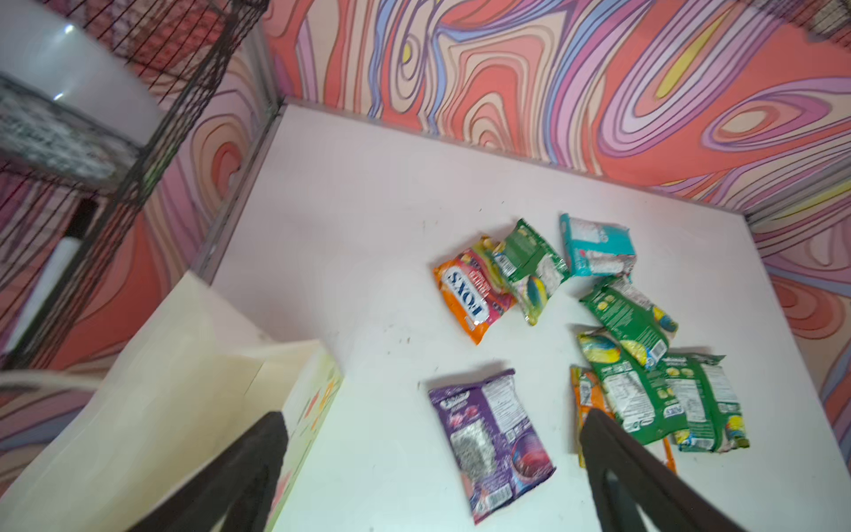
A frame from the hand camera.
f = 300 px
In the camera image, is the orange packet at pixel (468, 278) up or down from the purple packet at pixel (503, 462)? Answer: Up.
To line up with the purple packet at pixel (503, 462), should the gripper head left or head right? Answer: Right.
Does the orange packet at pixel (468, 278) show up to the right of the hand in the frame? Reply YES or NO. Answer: YES.
